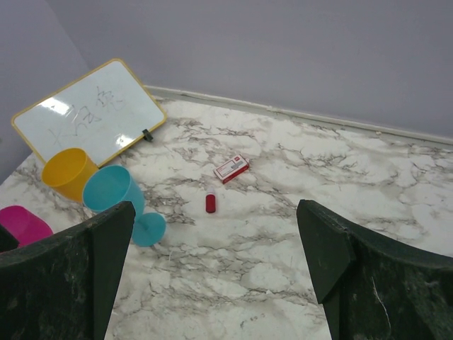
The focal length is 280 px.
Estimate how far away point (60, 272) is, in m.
0.082
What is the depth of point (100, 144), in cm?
66.6
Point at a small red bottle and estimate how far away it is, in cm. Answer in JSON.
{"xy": [211, 194], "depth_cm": 59.1}
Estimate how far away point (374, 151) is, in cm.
58.8
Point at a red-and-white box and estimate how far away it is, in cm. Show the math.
Location: (236, 166)
Endpoints: (218, 177), (245, 159)
Apparent size = sqrt((245 - 218)^2 + (177 - 159)^2) = 32 px
Physical size ≈ 7.2 cm
Depth = focal length * physical size / apparent size = 280 * 7.2 / 32 = 63.0 cm
